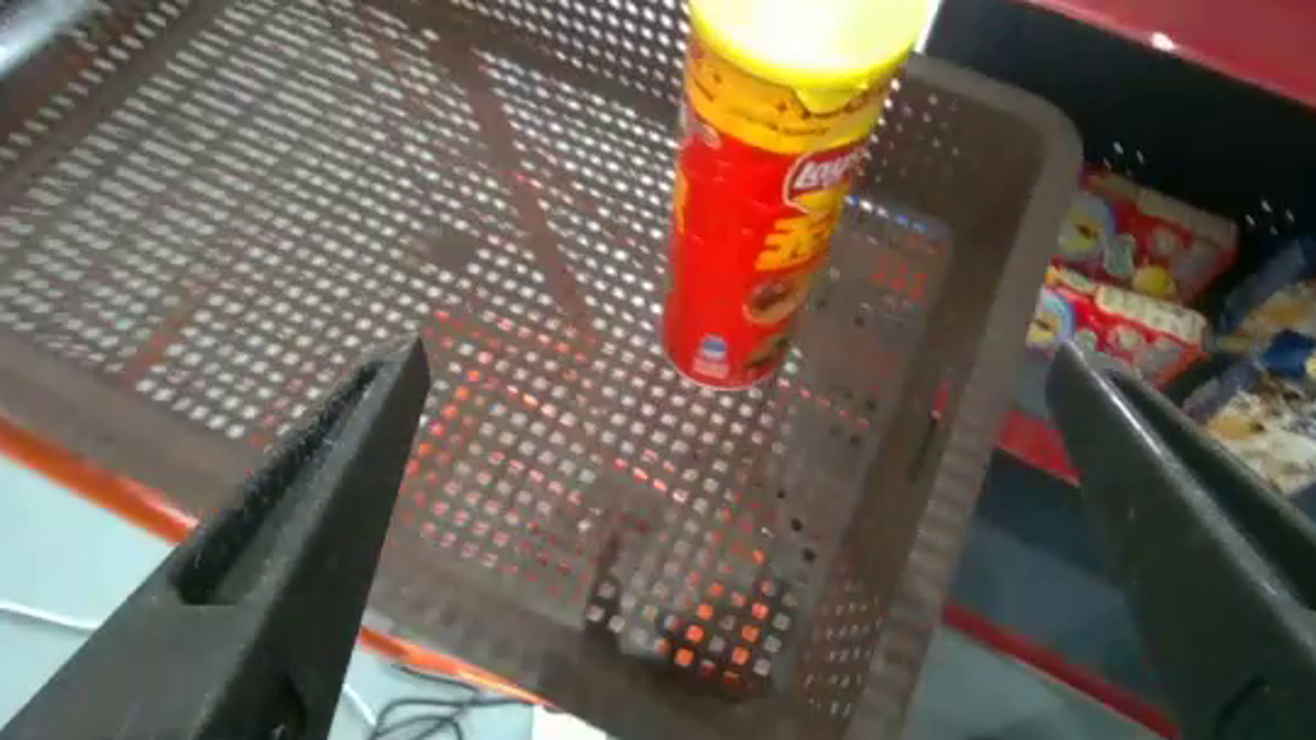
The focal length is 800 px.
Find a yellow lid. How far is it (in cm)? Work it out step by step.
Position in the image: (811, 23)
Edges: (697, 24), (924, 24)
Apparent span = 924 - 697 = 227 px
Real span ~ 6.2 cm
Depth = focal length * real span / apparent span = 800 * 6.2 / 227 = 21.9 cm
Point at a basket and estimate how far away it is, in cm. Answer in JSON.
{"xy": [318, 157], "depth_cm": 44.5}
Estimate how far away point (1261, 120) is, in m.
0.594
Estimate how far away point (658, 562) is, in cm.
36.0
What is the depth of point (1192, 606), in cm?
9.3
